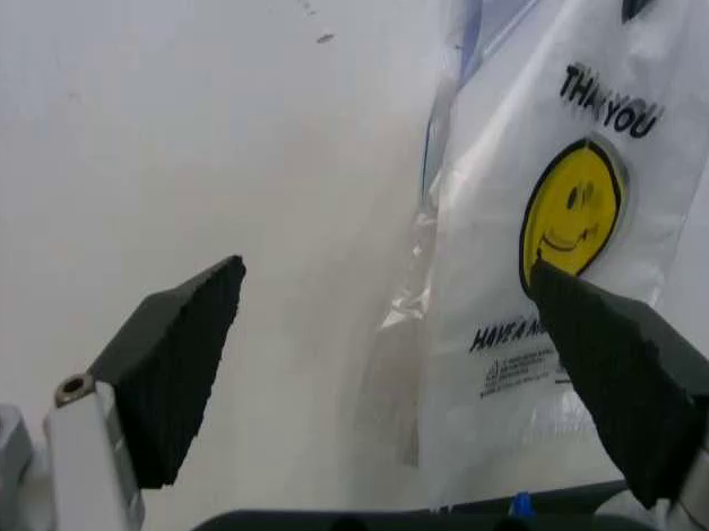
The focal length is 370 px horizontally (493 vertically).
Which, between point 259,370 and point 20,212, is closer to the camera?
point 20,212

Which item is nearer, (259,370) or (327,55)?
(327,55)

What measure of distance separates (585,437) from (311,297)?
457 mm

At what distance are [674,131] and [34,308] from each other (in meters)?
0.57

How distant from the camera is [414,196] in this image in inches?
12.92

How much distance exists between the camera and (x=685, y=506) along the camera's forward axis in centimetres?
7.2

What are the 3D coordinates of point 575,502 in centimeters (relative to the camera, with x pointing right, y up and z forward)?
(35.0, -28.2, 58.2)

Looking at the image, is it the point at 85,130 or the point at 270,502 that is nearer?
the point at 85,130

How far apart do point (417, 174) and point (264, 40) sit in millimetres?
147

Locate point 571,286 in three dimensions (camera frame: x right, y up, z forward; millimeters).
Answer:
(62, -4, 105)

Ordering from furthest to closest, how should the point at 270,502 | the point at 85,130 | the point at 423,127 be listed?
the point at 270,502, the point at 423,127, the point at 85,130

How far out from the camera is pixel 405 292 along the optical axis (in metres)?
0.33

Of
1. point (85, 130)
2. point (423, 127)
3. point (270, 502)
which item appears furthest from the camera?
point (270, 502)

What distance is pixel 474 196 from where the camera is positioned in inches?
10.27

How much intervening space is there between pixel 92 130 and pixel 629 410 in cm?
30.3

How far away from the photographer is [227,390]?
34.3cm

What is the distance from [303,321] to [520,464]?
373 mm

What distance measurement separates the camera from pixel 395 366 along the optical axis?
346mm

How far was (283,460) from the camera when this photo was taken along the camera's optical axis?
1.282 feet

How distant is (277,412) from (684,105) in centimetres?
45.1

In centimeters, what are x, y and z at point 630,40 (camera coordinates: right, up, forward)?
(23.3, 14.3, 31.2)

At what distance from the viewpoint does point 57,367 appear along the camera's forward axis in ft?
0.96

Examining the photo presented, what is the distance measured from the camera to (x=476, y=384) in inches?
12.72
